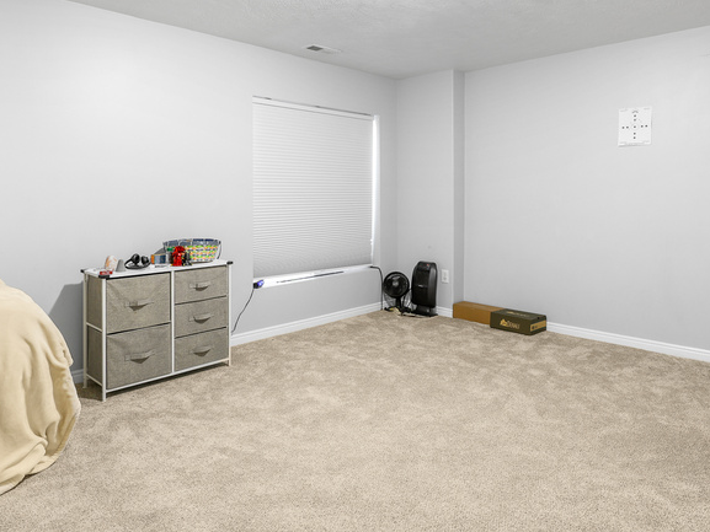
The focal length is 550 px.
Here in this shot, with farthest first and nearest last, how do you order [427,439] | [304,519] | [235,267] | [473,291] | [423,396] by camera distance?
[473,291]
[235,267]
[423,396]
[427,439]
[304,519]

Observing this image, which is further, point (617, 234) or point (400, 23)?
point (617, 234)

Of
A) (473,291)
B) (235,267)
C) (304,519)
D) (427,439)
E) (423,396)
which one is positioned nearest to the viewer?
(304,519)

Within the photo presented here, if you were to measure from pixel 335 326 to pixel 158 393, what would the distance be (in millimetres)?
2036

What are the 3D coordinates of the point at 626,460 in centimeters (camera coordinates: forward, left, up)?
(266, -122, -87)

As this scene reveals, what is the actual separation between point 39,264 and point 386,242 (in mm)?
3368

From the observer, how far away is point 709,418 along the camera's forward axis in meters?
3.17

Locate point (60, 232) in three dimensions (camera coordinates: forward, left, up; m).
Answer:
(3.40, 1.87, 0.21)

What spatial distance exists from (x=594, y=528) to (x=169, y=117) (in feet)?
11.4

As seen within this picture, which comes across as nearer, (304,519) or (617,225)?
(304,519)

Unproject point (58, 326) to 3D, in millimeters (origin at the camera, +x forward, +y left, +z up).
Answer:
(3428, 1882, -376)

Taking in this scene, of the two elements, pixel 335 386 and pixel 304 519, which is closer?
pixel 304 519

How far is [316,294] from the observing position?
16.8 feet

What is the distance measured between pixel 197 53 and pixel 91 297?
1959 mm

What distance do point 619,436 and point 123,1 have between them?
3.76 metres

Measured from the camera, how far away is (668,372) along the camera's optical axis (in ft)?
12.9

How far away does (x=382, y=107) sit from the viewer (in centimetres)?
559

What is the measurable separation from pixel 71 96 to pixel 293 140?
1928 millimetres

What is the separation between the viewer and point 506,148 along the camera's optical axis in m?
5.14

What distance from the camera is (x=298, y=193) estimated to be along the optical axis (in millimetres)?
4933

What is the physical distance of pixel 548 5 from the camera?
11.5ft

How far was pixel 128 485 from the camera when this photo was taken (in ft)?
7.51

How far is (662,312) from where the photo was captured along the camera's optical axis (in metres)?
4.43
